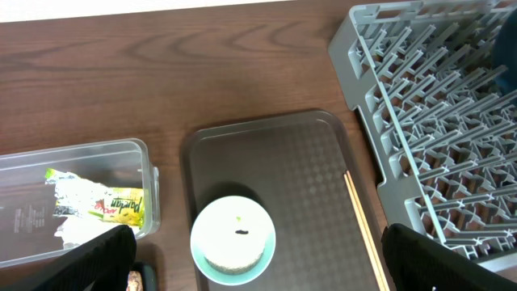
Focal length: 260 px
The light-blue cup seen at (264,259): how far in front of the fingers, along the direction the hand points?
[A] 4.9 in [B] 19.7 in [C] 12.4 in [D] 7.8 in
D
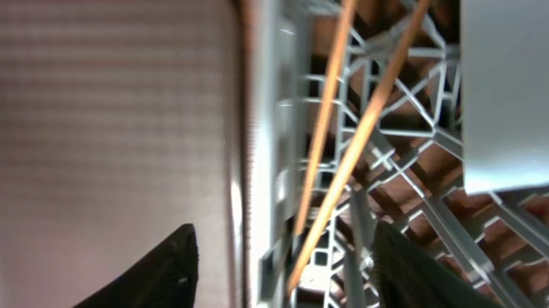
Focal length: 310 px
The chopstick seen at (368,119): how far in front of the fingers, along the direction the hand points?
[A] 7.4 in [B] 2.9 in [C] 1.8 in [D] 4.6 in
B
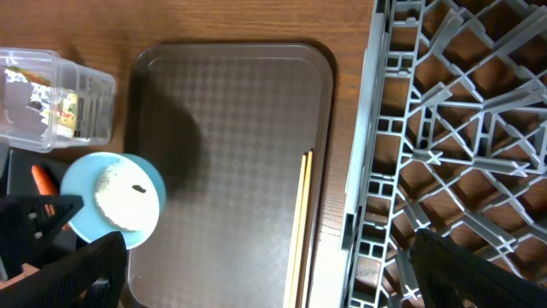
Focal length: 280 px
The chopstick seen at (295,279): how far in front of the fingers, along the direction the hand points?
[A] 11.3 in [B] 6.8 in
B
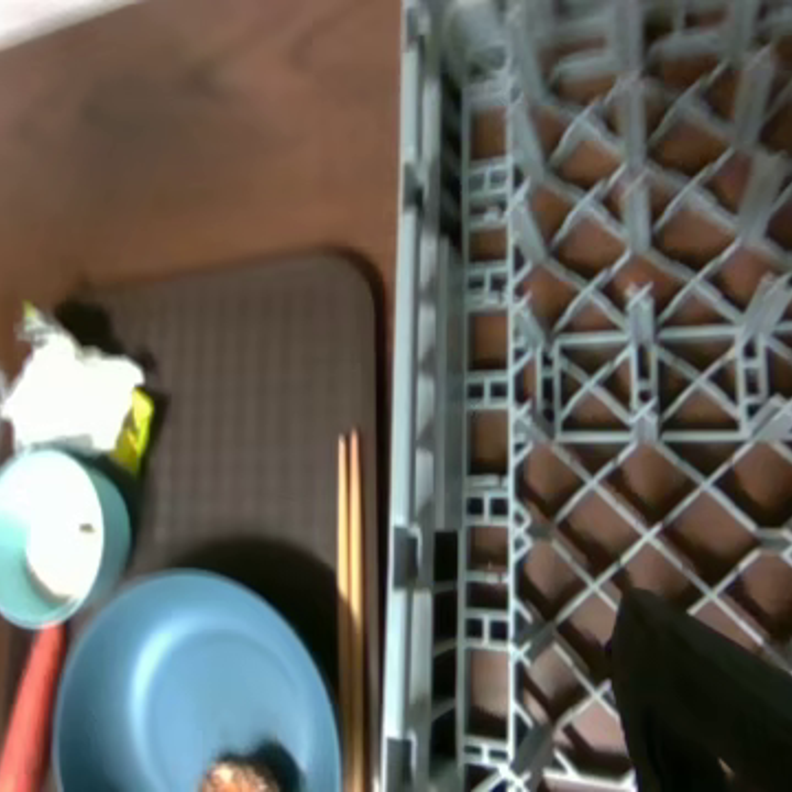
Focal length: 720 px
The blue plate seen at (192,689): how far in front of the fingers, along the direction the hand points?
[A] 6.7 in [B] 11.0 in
B
